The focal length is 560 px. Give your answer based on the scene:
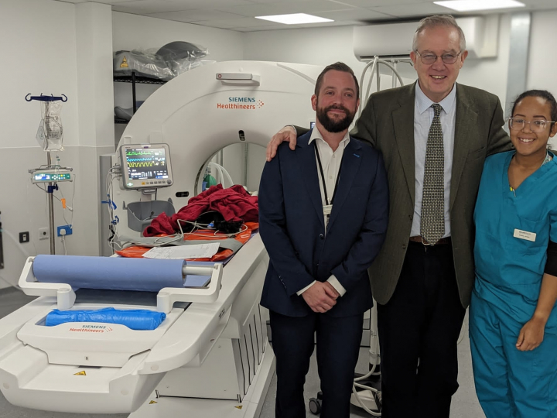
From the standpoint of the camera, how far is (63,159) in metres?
4.37

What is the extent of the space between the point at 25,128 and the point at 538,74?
391 centimetres

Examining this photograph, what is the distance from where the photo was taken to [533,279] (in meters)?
1.60

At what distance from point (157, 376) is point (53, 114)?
7.49 ft

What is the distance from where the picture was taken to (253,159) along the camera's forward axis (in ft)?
20.1

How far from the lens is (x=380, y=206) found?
1.73 meters

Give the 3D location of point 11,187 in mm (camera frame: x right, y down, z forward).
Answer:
(-1926, -153, 4073)

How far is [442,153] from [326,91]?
1.34 feet

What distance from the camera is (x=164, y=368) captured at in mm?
1372

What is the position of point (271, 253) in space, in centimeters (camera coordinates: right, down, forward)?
(-2, 14, 172)

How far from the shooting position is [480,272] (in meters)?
1.70

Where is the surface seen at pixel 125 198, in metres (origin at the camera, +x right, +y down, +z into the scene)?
(-0.89, -0.06, 3.26)

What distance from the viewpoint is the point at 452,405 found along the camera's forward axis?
2496 mm

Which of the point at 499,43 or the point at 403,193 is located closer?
the point at 403,193

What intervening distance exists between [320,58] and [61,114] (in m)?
2.58

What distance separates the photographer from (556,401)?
1.64 meters

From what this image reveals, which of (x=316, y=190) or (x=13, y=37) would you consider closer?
(x=316, y=190)

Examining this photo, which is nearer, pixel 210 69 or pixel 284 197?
pixel 284 197

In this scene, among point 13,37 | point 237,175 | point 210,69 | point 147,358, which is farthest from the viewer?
point 237,175

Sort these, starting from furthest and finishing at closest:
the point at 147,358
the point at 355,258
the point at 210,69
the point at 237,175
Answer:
1. the point at 237,175
2. the point at 210,69
3. the point at 355,258
4. the point at 147,358

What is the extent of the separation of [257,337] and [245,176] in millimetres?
3635

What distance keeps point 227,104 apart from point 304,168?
1462mm

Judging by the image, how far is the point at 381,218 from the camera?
173 centimetres
